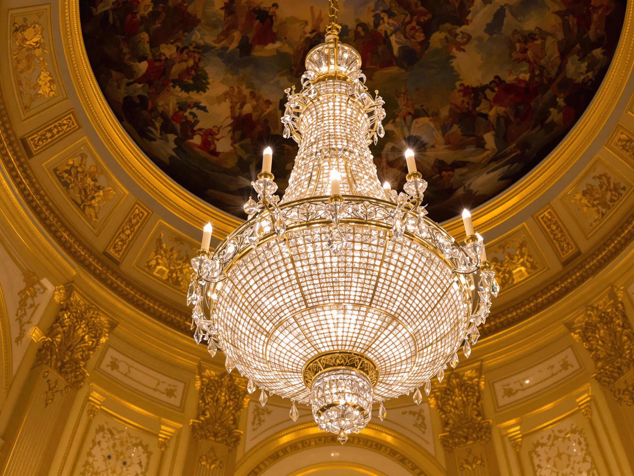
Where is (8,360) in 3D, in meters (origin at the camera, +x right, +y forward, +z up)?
(-3.83, 8.33, -1.52)

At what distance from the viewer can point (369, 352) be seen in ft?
16.5

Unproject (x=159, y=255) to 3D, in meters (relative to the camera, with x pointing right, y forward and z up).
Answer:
(-2.64, 11.14, -0.30)

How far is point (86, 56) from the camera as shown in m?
10.0

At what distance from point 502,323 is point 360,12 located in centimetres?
584

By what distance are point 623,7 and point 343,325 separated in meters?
7.72

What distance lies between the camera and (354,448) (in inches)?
387

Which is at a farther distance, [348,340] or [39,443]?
[39,443]

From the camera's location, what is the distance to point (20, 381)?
27.2ft

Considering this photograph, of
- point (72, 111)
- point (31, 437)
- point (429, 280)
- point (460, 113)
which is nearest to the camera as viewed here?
point (429, 280)

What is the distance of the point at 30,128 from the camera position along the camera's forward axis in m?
9.57

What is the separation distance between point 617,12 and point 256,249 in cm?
790

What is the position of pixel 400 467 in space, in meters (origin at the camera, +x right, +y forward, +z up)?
(1.22, 9.67, -3.35)

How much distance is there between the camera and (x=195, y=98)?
11717 millimetres

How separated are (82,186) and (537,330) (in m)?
7.35

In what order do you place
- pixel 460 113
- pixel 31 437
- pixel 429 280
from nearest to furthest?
pixel 429 280 < pixel 31 437 < pixel 460 113

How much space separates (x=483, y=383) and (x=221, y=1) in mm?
7556

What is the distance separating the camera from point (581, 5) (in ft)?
34.2

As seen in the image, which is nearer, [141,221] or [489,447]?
[489,447]

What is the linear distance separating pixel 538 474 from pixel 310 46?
786cm

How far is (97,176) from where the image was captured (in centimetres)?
1049

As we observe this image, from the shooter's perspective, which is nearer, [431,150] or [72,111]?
[72,111]

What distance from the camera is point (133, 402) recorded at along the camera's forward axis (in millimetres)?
9406
